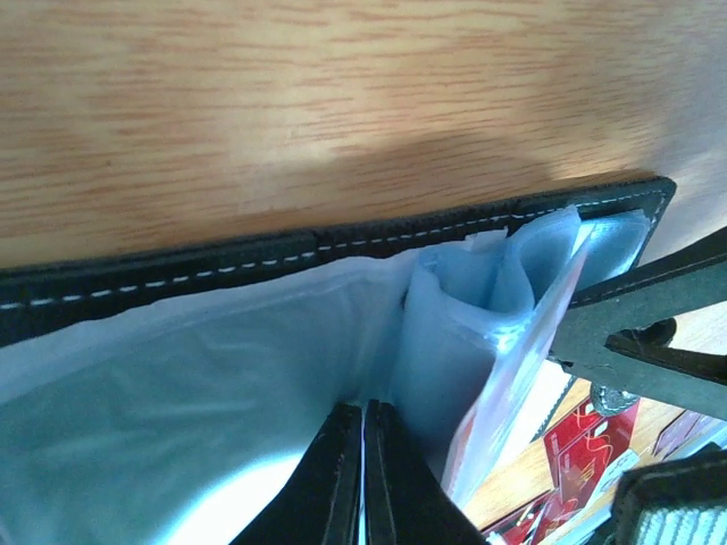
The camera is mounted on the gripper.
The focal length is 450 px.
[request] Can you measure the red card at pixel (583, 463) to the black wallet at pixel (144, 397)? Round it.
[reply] approx. 10 inches
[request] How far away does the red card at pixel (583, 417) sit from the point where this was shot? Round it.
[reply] approx. 7 inches
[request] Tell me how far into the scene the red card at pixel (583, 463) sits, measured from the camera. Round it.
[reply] approx. 9 inches
